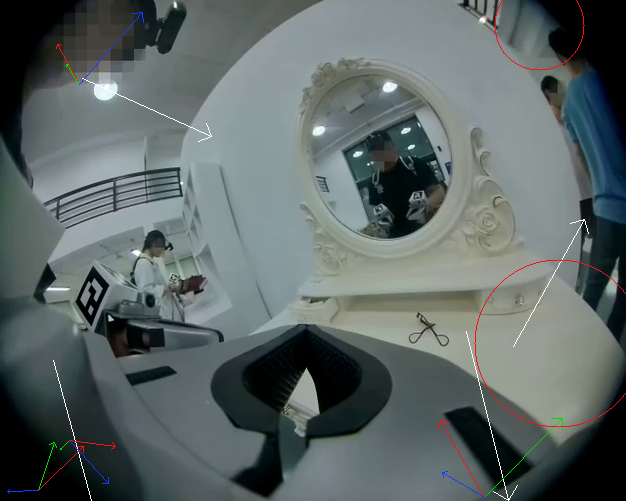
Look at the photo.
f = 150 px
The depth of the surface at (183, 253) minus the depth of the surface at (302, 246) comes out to 198.9 cm.
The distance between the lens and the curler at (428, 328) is 26.9 cm.
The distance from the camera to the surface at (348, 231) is 50.4 cm.
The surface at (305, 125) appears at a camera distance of 46.3 cm.
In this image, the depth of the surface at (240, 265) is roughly 106.4 cm.
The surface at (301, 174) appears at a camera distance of 54.0 cm.
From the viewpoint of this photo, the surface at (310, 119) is 45.2 cm away.
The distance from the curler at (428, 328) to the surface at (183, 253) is 399.6 cm.
